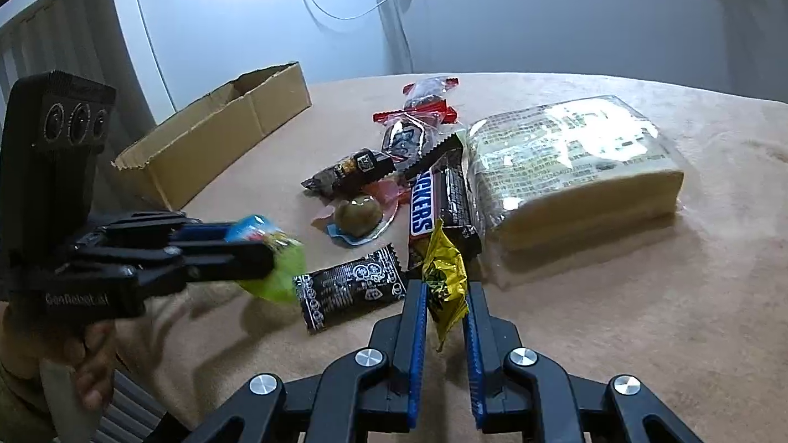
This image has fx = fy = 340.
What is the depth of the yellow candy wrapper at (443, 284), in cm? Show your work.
Real span ≈ 1.4 cm
Opposite edges: (428, 288), (466, 280)
Span in pixels = √((466 - 428)² + (288 - 280)²) = 39 px
Depth = focal length × real span / span in pixels = 340 × 1.4 / 39 = 12.2 cm
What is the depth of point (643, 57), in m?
0.61
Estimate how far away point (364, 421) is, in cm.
6.5
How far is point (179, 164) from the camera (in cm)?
26.2
